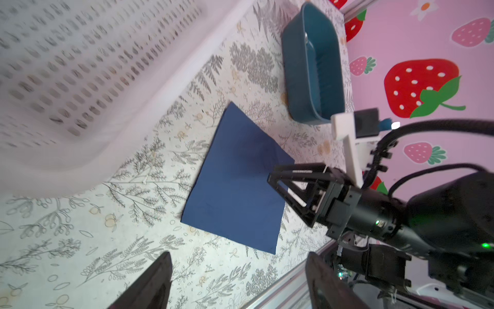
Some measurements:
In this photo, the way the napkin at (235,181) must go, left or right, to reach the basket at (80,80) is left.
Horizontal side of the tray at (294,80) where the fingertips appear: left
The tray at (294,80) is the target; the vertical direction the napkin at (235,181) needs to travel in the image is up.
For the napkin at (235,181) versus the basket at (80,80) in the camera frame, the vertical direction is down.
the depth move for the napkin at (235,181) to reach the basket at (80,80), relative to the camera, is closer
Pushing the tray at (294,80) to the basket at (80,80) moves it, in depth from the camera, closer
